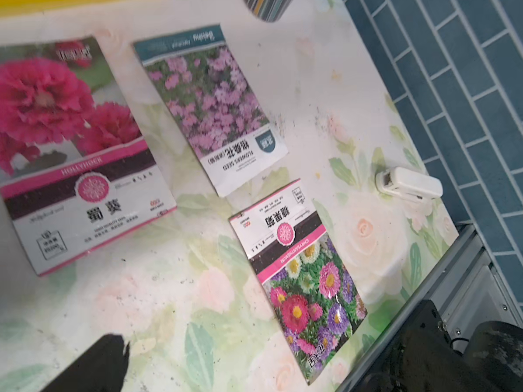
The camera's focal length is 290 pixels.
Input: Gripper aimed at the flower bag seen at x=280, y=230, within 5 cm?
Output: no
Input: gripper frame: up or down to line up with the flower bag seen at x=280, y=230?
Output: To aim directly at the flower bag seen at x=280, y=230, the end effector must shift, in its own frame, down.
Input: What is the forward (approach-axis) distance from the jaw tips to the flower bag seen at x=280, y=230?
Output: Projected onto the approach axis, the distance from the fingertips to the flower bag seen at x=280, y=230 comes to 7.8 in.
